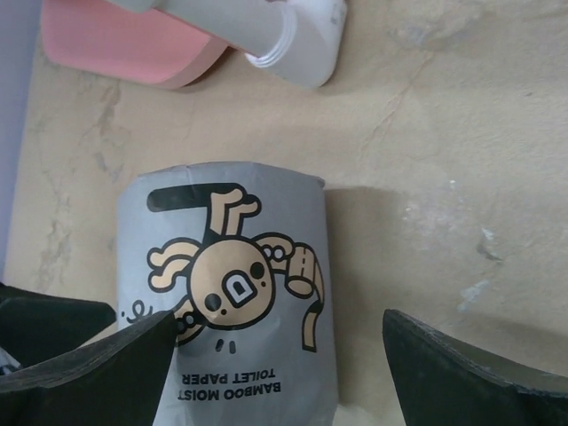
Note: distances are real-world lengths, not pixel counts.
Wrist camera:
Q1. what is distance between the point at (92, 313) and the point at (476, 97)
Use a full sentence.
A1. Measured in 3D, the distance from the point at (92, 313) to the point at (476, 97) is 0.255 m.

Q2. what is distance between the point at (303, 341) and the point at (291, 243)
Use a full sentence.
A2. Measured in 3D, the distance from the point at (303, 341) to the point at (291, 243) is 0.041 m.

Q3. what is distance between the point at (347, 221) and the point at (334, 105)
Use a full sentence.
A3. Measured in 3D, the distance from the point at (347, 221) to the point at (334, 105) is 0.069 m.

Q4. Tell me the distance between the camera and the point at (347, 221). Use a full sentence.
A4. The camera depth at the point at (347, 221) is 0.213 m.

